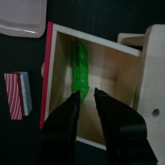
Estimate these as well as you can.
Question: The surface at (70, 79): how much farther than the surface at (141, 129)?
Answer: 144 millimetres.

Question: The surface at (109, 90): how much farther than the wooden box at (154, 58)?
Answer: 116 millimetres.

Question: The surface at (14, 46): how much farther than the surface at (123, 48)?
Answer: 95 millimetres.

Question: What depth would a depth sensor at the camera report for the surface at (95, 16)?
Answer: 197 millimetres.

Question: What's the camera's distance to the surface at (77, 22)?
Answer: 199 millimetres.

Question: Could you work out the distance between the surface at (123, 48) and the wooden box at (154, 58)?
Answer: 32 millimetres.

